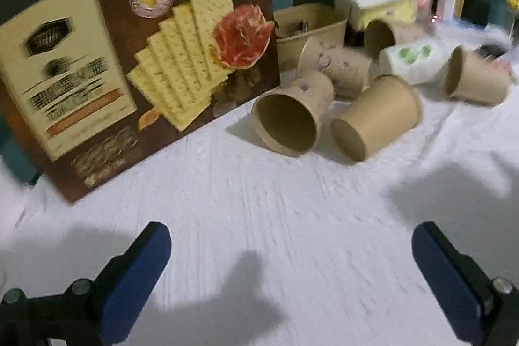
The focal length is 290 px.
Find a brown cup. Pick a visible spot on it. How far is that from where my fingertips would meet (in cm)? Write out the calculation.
Where the fingertips would meet: pixel (289, 216), depth ≈ 13.1 cm
Brown cup: pixel (388, 110), depth ≈ 26.5 cm
Ahead = object depth − fingertip depth = 26.5 − 13.1 = 13.4 cm
Right of the fingertips ≈ 9.4 cm
Down from the fingertips ≈ -6.4 cm
Total distance = √(ahead² + right² + down²) = √(13.4² + 9.4² + (-6.4)²) = 17.6 cm
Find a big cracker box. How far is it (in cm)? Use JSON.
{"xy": [128, 36], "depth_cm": 22.7}
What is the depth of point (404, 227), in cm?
23.1
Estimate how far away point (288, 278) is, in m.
0.206
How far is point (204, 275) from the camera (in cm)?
20.9
